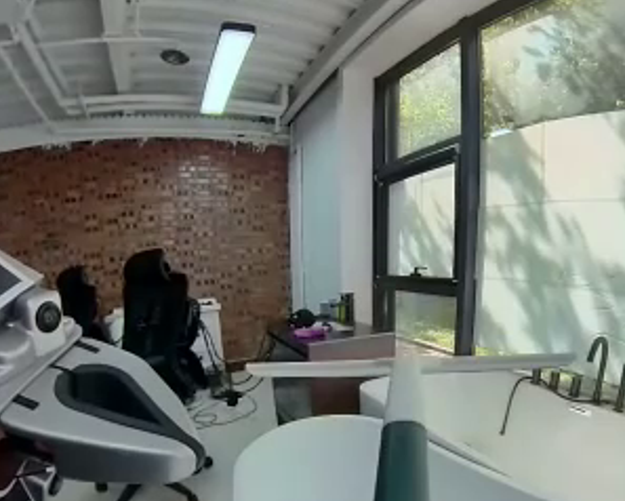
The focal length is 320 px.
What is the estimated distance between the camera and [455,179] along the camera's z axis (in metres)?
1.69

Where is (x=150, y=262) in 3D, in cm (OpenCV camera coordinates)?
(-79.3, 2.2, 161.3)

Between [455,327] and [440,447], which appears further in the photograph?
[455,327]

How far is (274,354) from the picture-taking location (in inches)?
68.66

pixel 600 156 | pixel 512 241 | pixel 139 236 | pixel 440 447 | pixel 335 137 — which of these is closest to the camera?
pixel 440 447

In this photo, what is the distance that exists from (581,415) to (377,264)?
5.840 feet

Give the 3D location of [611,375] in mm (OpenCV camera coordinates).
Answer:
(1189, 422, 842)

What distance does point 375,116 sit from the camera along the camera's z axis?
96.76 inches

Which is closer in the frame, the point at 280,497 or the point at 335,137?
the point at 280,497

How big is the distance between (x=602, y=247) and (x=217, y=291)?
3219 mm

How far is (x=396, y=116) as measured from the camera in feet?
7.65

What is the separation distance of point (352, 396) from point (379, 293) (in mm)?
1159

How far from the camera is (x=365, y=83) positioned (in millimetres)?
2474

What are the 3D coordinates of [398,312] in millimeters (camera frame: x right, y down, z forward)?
(615, 434, 2242)

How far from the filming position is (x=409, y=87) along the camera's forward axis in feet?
7.28

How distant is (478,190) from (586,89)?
0.72 m

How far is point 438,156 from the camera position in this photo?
183.2 cm

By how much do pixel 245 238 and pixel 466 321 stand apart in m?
2.49

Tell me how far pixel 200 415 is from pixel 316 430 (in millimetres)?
1605

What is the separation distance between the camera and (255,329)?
3.46 meters

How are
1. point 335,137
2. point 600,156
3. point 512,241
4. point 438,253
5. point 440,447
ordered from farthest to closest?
1. point 335,137
2. point 438,253
3. point 512,241
4. point 600,156
5. point 440,447

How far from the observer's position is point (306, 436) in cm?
99.1

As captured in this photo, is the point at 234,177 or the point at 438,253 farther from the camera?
the point at 234,177
